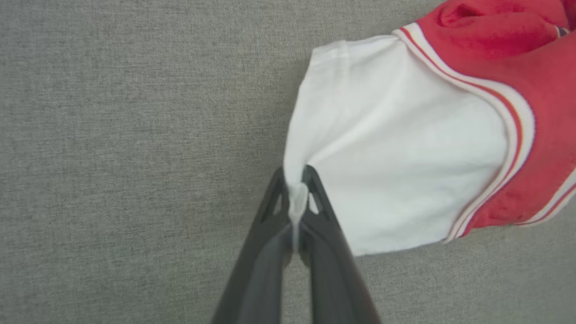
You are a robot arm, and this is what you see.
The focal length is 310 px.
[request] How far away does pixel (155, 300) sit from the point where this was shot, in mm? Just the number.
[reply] 150
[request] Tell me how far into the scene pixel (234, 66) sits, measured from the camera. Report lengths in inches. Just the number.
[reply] 6.6
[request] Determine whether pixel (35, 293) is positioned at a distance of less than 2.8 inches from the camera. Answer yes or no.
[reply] no
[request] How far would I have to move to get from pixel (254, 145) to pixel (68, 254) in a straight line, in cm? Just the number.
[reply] 10.4
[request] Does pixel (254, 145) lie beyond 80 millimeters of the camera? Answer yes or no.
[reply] yes
